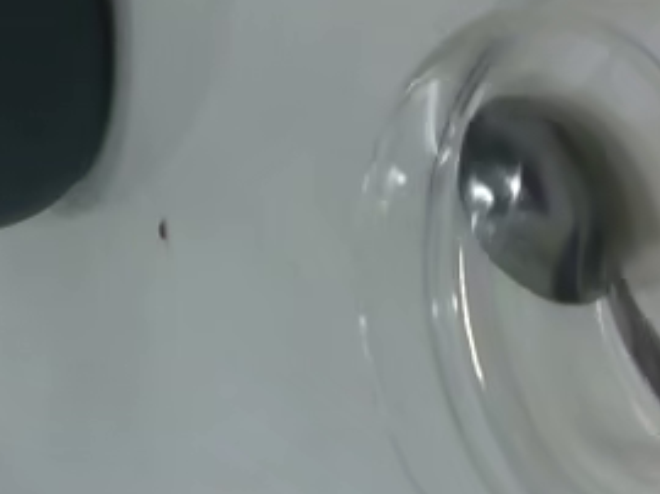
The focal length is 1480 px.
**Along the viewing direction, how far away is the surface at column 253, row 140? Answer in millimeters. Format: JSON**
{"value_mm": 289}

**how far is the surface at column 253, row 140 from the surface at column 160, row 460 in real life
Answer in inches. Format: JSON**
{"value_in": 3.6}

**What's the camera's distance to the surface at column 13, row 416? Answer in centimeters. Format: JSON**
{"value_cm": 42.5}

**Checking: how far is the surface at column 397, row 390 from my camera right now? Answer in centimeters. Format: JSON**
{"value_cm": 25.8}

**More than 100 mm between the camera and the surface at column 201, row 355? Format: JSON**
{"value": true}

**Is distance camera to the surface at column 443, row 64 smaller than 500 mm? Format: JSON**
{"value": true}

